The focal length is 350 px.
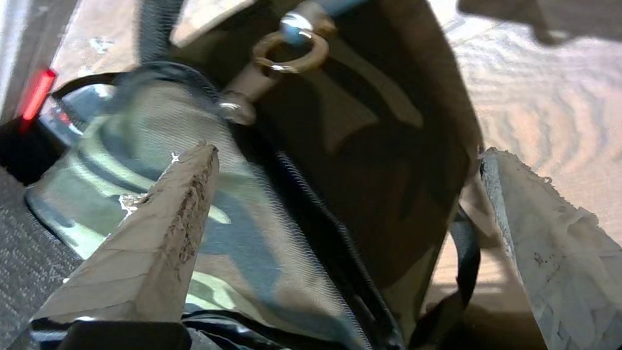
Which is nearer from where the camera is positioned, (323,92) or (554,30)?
(323,92)

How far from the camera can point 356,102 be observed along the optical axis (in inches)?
6.80

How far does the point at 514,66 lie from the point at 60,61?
20.75 inches

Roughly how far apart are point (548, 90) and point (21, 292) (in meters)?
0.684

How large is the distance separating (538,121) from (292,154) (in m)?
0.203

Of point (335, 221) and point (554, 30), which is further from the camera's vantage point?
point (554, 30)

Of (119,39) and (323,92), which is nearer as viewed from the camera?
(323,92)

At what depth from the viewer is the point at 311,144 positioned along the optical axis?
5.88 inches

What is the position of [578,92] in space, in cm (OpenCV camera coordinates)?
(17.6, -5.4, 22.1)

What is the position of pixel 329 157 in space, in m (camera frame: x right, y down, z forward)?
(0.008, -0.008, 0.154)

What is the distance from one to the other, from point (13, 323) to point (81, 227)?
373 millimetres

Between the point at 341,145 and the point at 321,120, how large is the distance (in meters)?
0.015

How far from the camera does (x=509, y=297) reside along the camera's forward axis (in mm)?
370

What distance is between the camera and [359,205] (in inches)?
6.25

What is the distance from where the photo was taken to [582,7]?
0.640ft

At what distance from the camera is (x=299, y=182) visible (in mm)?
139

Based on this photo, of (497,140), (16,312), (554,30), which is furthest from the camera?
(16,312)

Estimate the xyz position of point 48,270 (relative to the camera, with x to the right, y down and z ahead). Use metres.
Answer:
(-0.400, 0.145, 0.534)

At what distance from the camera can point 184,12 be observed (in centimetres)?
33.4

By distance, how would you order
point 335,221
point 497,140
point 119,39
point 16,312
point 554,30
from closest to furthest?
point 335,221 < point 554,30 < point 497,140 < point 119,39 < point 16,312

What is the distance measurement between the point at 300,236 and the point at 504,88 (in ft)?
0.642

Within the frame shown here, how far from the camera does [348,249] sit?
0.473ft

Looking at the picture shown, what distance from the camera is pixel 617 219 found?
0.260m
